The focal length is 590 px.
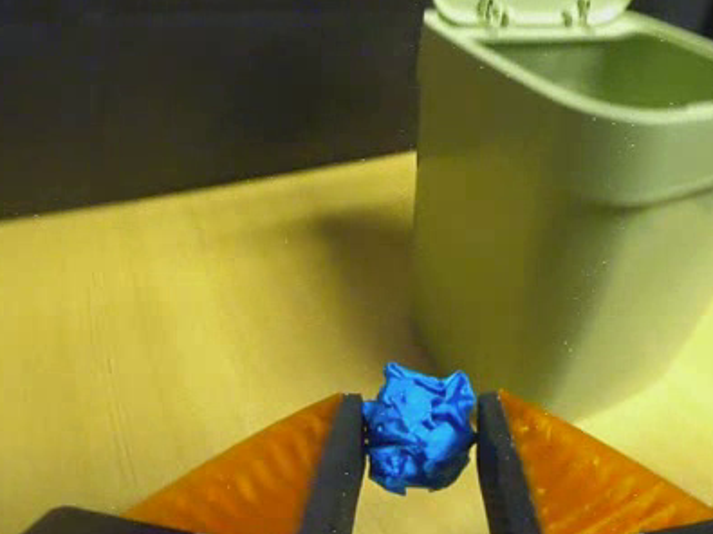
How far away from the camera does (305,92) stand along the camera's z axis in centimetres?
53.4

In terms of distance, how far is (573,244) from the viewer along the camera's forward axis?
0.855 feet

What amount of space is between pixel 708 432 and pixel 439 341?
22.4 centimetres

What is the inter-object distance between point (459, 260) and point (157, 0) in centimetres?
32.3

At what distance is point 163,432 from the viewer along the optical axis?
378 mm

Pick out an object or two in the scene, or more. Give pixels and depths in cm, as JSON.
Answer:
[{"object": "pale green bin", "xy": [580, 228], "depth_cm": 25.2}, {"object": "wooden desk", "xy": [49, 347], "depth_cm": 42.6}, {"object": "blue crumpled paper", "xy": [421, 424], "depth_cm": 13.6}]

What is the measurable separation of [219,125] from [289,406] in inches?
12.10

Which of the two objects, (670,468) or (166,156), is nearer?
(670,468)

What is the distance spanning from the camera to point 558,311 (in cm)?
29.3

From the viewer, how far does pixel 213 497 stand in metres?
0.10

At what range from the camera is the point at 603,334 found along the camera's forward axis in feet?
1.00

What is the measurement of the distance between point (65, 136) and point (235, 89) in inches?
6.59

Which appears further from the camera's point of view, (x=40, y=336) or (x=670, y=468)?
(x=40, y=336)

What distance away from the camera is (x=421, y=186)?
38.9cm

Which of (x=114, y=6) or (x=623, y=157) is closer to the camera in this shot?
(x=623, y=157)

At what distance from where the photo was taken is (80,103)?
44.1cm

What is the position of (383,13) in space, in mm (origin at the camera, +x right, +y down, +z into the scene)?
(22, -262, 480)

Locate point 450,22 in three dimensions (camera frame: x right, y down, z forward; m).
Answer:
(0.061, -0.180, 0.341)
